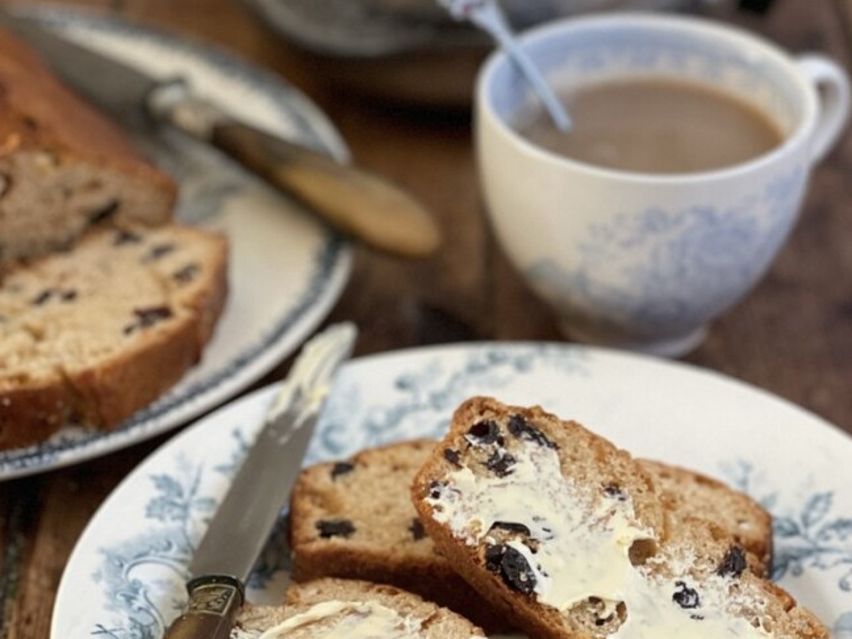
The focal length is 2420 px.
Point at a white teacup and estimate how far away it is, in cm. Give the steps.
Pixel: (651, 218)
Endpoints: (513, 262), (839, 67)
Apparent size = √((839 − 513)² + (262 − 67)²) = 380 px
Real size ≈ 11.2 cm
Depth = focal length × real size / apparent size = 2420 × 11.2 / 380 = 71.3 cm
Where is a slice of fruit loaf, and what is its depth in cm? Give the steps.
Pixel: (401, 548)
Endpoints: (288, 525), (769, 520)
Apparent size = √((769 − 288)² + (525 − 520)²) = 481 px
Real size ≈ 12.4 cm
Depth = focal length × real size / apparent size = 2420 × 12.4 / 481 = 62.4 cm
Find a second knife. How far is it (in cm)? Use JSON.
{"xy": [239, 142], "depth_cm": 77.8}
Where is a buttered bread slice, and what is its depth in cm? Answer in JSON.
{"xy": [634, 596], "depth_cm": 57.7}
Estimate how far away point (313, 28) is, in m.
0.822
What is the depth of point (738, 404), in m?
0.670
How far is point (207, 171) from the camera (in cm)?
80.9
